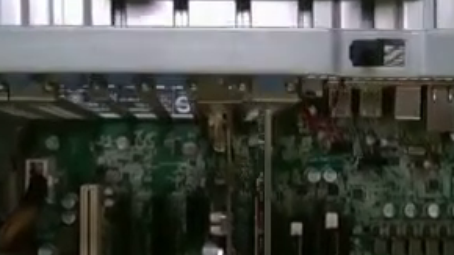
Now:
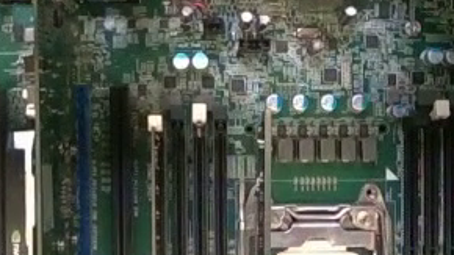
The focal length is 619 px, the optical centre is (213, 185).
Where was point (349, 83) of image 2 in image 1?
[449, 192]
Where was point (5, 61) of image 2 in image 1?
[167, 170]
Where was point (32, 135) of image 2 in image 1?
[221, 252]
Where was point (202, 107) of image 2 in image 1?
[334, 215]
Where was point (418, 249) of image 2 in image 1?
out of view
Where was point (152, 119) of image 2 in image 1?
[294, 225]
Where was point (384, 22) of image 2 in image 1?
out of view
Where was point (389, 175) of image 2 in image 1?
out of view
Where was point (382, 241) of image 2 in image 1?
out of view
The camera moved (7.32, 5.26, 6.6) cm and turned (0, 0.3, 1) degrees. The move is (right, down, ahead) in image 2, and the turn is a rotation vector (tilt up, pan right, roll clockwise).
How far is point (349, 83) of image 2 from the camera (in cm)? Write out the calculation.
In image 1: (449, 192)
Lens distortion: small
With the camera's turn undone = (449, 192) rotated by (0, -0.3, -1) degrees = (445, 188)
Disparity in y = 188 - 83 = 105 px
Pixels from centre = 188 - 185 = 3 px
Depth = (focal length * move down - pixels from centre * move ahead) / disparity = (619 * 5.26 - 3 * 6.6) / 105 = (3255.94 - 19.8) / 105 = 3236.14 / 105 = 30.8 cm
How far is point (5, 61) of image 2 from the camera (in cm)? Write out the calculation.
In image 1: (167, 170)
Lens distortion: small
With the camera's turn undone = (167, 170) rotated by (0, -0.3, -1) degrees = (163, 171)
Disparity in x = 163 - 5 = 158 px
Pixels from centre = 163 - 213 = -50 px
Depth = (focal length * move right - pixels from centre * move ahead) / disparity = (619 * 7.32 - (-50) * 6.6) / 158 = (4531.08 - (-330)) / 158 = 4861.08 / 158 = 30.8 cm
